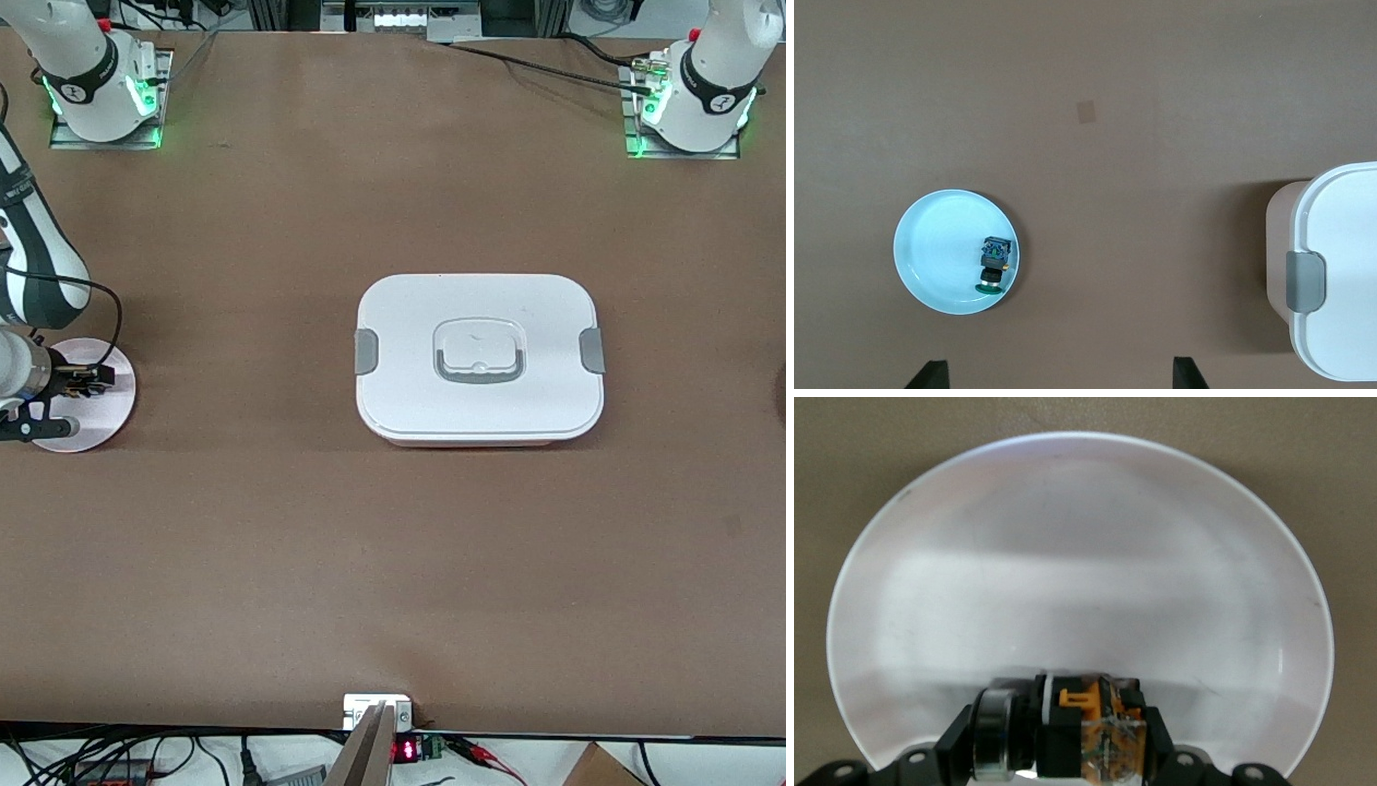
**Question:** Can you confirm the box at x=1347, y=266 lies to the right of the end effector? Yes or no?
**Answer:** yes

**Question:** how far forward along the approach axis is the box at x=1347, y=266 relative to the finger tips
[cm]
**Answer:** 22.1 centimeters

